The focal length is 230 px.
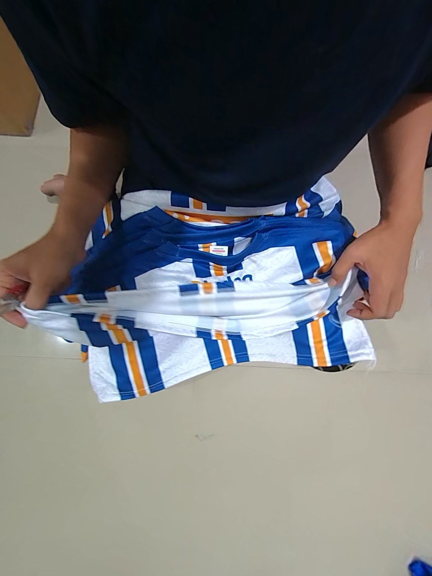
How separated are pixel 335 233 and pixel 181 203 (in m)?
0.27

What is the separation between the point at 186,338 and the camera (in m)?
0.49

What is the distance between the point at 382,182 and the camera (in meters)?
0.36

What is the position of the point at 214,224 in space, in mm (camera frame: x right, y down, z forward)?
(-3, -112, 405)

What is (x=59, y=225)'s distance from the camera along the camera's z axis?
0.33 meters

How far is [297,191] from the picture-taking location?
0.40 meters

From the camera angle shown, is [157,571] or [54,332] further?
[157,571]

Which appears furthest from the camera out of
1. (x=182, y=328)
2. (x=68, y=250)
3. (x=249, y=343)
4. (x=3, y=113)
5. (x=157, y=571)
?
(x=3, y=113)

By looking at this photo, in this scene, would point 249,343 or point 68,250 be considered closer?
point 68,250

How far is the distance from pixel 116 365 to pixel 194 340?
0.16 metres

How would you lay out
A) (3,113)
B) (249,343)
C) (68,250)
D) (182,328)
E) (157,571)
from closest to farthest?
1. (68,250)
2. (182,328)
3. (249,343)
4. (157,571)
5. (3,113)

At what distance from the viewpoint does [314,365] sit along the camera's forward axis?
418 millimetres

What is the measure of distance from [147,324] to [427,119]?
1.690 ft

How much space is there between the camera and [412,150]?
1.074 feet

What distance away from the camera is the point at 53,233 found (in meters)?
0.33

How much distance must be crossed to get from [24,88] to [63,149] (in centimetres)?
20.8

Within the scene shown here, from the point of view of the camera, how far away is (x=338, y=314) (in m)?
0.42

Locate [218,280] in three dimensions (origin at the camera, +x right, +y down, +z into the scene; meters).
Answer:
(0.005, -0.013, 0.403)

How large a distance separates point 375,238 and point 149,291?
350mm

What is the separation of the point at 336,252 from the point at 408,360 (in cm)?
40.3

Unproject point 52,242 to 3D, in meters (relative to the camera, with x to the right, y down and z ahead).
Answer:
(-0.231, -0.064, 0.325)

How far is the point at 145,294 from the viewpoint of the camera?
36.0 centimetres

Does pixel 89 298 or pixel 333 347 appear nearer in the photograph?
pixel 89 298
